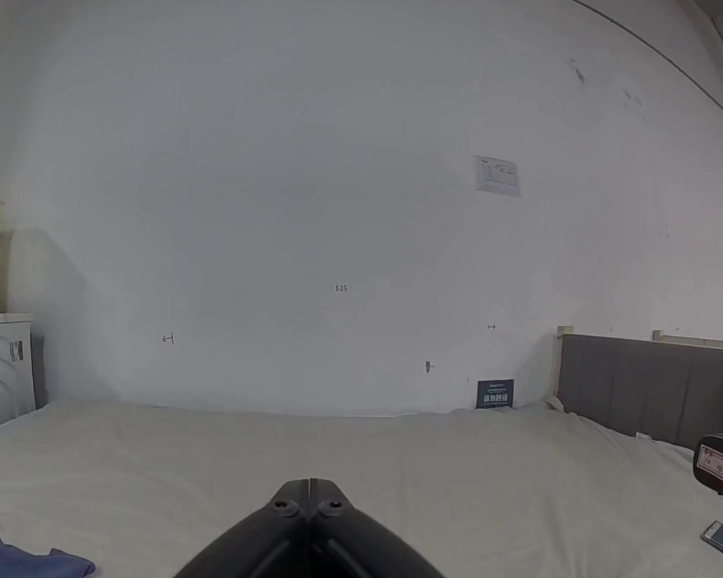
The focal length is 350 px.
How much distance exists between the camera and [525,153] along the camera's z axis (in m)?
1.427

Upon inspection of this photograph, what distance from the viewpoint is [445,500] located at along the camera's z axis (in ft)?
1.892

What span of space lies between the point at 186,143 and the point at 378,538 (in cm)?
147.3

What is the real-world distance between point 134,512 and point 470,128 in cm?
169.0

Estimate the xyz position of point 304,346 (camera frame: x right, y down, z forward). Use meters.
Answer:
(-0.201, 0.206, 1.206)

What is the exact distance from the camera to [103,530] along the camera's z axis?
0.334 metres

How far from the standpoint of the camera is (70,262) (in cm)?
107.9

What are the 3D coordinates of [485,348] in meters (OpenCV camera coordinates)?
(0.500, 0.226, 1.322)

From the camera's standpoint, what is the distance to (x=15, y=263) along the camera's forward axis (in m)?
1.023

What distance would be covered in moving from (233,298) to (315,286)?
0.982 feet

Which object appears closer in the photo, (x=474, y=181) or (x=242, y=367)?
(x=242, y=367)

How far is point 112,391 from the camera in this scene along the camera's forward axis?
1067mm

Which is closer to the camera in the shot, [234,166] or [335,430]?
[335,430]

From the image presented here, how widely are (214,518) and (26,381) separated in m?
1.107

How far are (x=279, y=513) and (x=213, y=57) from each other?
172.0 centimetres

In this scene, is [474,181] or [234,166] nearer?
[234,166]

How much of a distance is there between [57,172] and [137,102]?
1.583ft

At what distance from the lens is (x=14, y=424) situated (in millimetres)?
586

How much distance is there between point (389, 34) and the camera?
137.8 centimetres

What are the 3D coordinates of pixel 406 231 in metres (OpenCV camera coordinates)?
(0.171, -0.218, 1.303)

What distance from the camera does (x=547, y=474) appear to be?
66.0 cm

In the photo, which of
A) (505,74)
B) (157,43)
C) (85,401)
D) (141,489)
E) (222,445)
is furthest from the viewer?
(505,74)

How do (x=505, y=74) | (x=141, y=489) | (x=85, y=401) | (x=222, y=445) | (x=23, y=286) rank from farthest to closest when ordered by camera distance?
(x=505, y=74) > (x=23, y=286) > (x=85, y=401) > (x=222, y=445) > (x=141, y=489)
